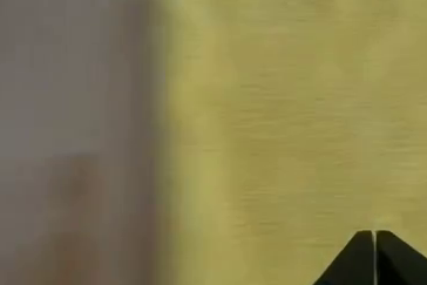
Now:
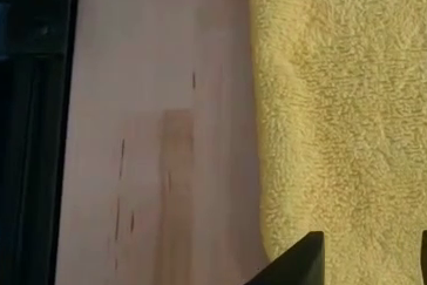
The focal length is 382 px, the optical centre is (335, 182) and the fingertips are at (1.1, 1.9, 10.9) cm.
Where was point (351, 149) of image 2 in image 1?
[268, 186]
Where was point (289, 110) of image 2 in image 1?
[201, 152]
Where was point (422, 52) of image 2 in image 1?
[345, 94]
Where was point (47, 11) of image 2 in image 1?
out of view
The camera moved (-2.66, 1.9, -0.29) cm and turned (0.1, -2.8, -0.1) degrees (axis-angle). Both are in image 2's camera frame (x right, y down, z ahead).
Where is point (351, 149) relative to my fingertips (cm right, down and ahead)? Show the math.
Match in image 1: (268, 186)
Lens distortion: small
With the camera's turn undone = (268, 186) rotated by (-0.1, 2.8, 0.1) degrees = (287, 187)
Disparity in x = 287 - 351 = -64 px
Pixels from centre = 287 - 335 = -48 px
Depth = (focal length × move right - pixels from centre × move ahead) / disparity = (382 × (-2.66) - (-48) × (-0.29)) / (-64) = (-1016.12 - 13.92) / (-64) = -1030.04 / (-64) = 16.1 cm
Right of the camera = (x - centre x) × depth / focal length = (351 - 335) × 16.1 / 382 = 0.7 cm
Down from the camera = (y - centre y) × depth / focal length = (149 - 182) × 16.1 / 382 = -1.4 cm
From the fingertips = (right, down, depth) - fingertips = (0.7, -1.4, 16.1) - (1.1, 1.9, 10.9) = (-0.4, -3.3, 5.2) cm
Would the fingertips close on that exact spot? no
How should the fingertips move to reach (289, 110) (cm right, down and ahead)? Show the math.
Match in image 1: (201, 152)
Lens distortion: small
With the camera's turn undone = (201, 152) rotated by (-0.1, 2.8, 0.1) degrees = (222, 153)
Disparity in x = 222 - 289 = -67 px
Pixels from centre = 222 - 335 = -113 px
Depth = (focal length × move right - pixels from centre × move ahead) / disparity = (382 × (-2.66) - (-113) × (-0.29)) / (-67) = (-1016.12 - 32.77) / (-67) = -1048.89 / (-67) = 15.7 cm
Right of the camera = (x - centre x) × depth / focal length = (289 - 335) × 15.7 / 382 = -1.9 cm
Down from the camera = (y - centre y) × depth / focal length = (110 - 182) × 15.7 / 382 = -3.0 cm
From the fingertips = (right, down, depth) - fingertips = (-1.9, -3.0, 15.7) - (1.1, 1.9, 10.9) = (-3.0, -4.9, 4.8) cm
Would the fingertips close on that exact spot? no
